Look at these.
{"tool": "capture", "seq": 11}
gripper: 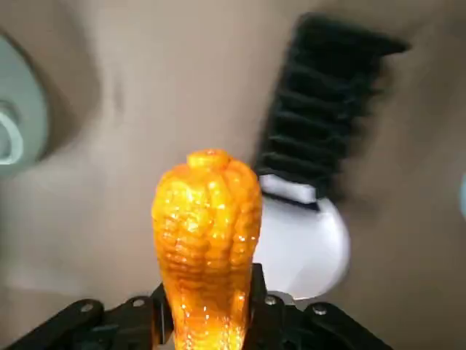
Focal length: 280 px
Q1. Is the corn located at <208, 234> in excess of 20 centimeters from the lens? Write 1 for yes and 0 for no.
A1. 0

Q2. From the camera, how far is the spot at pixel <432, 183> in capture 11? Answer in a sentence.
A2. The spot at pixel <432, 183> in capture 11 has a depth from the camera of 45.2 centimeters.

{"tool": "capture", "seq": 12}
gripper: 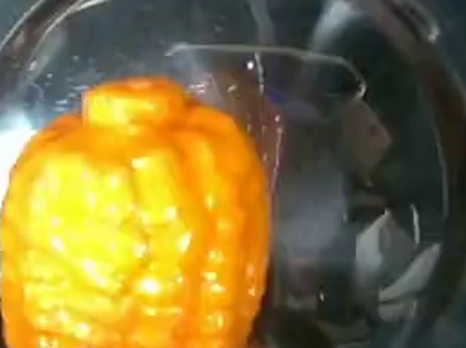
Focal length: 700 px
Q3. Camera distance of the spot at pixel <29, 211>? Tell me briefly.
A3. The depth of the spot at pixel <29, 211> is 8.2 centimeters.

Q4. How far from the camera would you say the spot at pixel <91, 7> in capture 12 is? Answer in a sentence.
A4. The camera is separated from the spot at pixel <91, 7> in capture 12 by 22.8 centimeters.

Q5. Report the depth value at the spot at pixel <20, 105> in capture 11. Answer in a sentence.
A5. Relative to the camera, the spot at pixel <20, 105> in capture 11 sits at a depth of 33.6 centimeters.

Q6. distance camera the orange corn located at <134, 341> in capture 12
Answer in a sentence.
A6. The z-distance from the camera to the orange corn located at <134, 341> in capture 12 is 8.5 centimeters.

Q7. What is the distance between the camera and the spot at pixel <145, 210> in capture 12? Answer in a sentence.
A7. The spot at pixel <145, 210> in capture 12 has a depth from the camera of 7.6 centimeters.

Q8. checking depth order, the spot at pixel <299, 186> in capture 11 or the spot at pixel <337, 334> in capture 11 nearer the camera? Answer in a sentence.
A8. Comparing the spot at pixel <299, 186> in capture 11 with the spot at pixel <337, 334> in capture 11, the nearer to the camera is the spot at pixel <337, 334> in capture 11.

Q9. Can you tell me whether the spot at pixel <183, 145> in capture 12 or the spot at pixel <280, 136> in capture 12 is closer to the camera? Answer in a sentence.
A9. The nearer to the camera, of the spot at pixel <183, 145> in capture 12 and the spot at pixel <280, 136> in capture 12, is the spot at pixel <183, 145> in capture 12.

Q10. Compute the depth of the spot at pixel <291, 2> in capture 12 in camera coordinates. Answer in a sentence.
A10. Along the camera's viewing axis, the spot at pixel <291, 2> in capture 12 is 22.3 centimeters out.

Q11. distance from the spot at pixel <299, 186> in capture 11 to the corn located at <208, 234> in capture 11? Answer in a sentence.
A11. In the real scene, the spot at pixel <299, 186> in capture 11 and the corn located at <208, 234> in capture 11 are separated by 32.6 centimeters, point to point.

